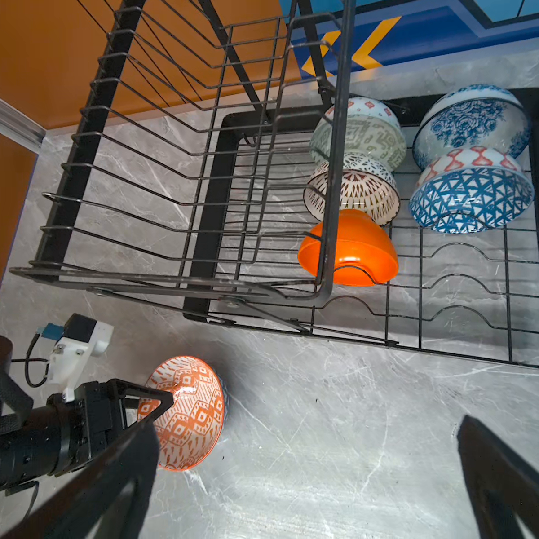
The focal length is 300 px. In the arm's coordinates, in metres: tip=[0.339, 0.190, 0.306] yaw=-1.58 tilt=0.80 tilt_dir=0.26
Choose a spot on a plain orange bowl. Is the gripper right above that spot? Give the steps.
Plain orange bowl: at (356, 252)
Spot straight below the gripper: (369, 378)
Error right in the image: about 0.002 m
Error up in the image: about 0.118 m
Image right, in the arm's axes = (cos(yaw), sin(yaw)) = (cos(-1.58), sin(-1.58)) = (-0.009, -1.000)
Image up, in the arm's axes = (-sin(yaw), cos(yaw)) = (1.000, -0.009)
Move = error right * image right + error up * image up = 0.002 * (-0.009, -1.000) + 0.118 * (1.000, -0.009) = (0.118, -0.003) m
Target = tip + move = (0.339, 0.190) + (0.118, -0.003) = (0.457, 0.187) m
Length of the move = sqrt(0.118^2 + (-0.003)^2) = 0.118 m
Lined up (within 0.02 m)? 0.118 >= 0.02, so no
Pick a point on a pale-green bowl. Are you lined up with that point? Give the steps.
Pale-green bowl: at (368, 135)
Spot straight below the gripper: (369, 378)
Error right in the image: about 0.022 m
Error up in the image: about 0.240 m
Image right, in the arm's axes = (cos(yaw), sin(yaw)) = (cos(-1.58), sin(-1.58)) = (-0.009, -1.000)
Image up, in the arm's axes = (-sin(yaw), cos(yaw)) = (1.000, -0.009)
Move = error right * image right + error up * image up = 0.022 * (-0.009, -1.000) + 0.240 * (1.000, -0.009) = (0.240, -0.024) m
Target = tip + move = (0.339, 0.190) + (0.240, -0.024) = (0.579, 0.166) m
Length of the move = sqrt(0.240^2 + (-0.024)^2) = 0.241 m
Lined up (within 0.02 m)? 0.241 >= 0.02, so no
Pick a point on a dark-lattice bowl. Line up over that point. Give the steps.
Dark-lattice bowl: at (363, 192)
Spot straight below the gripper: (369, 378)
Error right in the image: about 0.012 m
Error up in the image: about 0.186 m
Image right, in the arm's axes = (cos(yaw), sin(yaw)) = (cos(-1.58), sin(-1.58)) = (-0.009, -1.000)
Image up, in the arm's axes = (-sin(yaw), cos(yaw)) = (1.000, -0.009)
Move = error right * image right + error up * image up = 0.012 * (-0.009, -1.000) + 0.186 * (1.000, -0.009) = (0.186, -0.014) m
Target = tip + move = (0.339, 0.190) + (0.186, -0.014) = (0.525, 0.176) m
Length of the move = sqrt(0.186^2 + (-0.014)^2) = 0.187 m
Already lined up (within 0.02 m)? 0.187 >= 0.02, so no
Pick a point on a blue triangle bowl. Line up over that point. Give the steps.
Blue triangle bowl: at (469, 201)
Spot straight below the gripper: (369, 378)
Error right in the image: about 0.119 m
Error up in the image: about 0.168 m
Image right, in the arm's axes = (cos(yaw), sin(yaw)) = (cos(-1.58), sin(-1.58)) = (-0.009, -1.000)
Image up, in the arm's axes = (-sin(yaw), cos(yaw)) = (1.000, -0.009)
Move = error right * image right + error up * image up = 0.119 * (-0.009, -1.000) + 0.168 * (1.000, -0.009) = (0.167, -0.121) m
Target = tip + move = (0.339, 0.190) + (0.167, -0.121) = (0.506, 0.069) m
Length of the move = sqrt(0.167^2 + (-0.121)^2) = 0.206 m
Already lined up (within 0.02 m)? 0.206 >= 0.02, so no
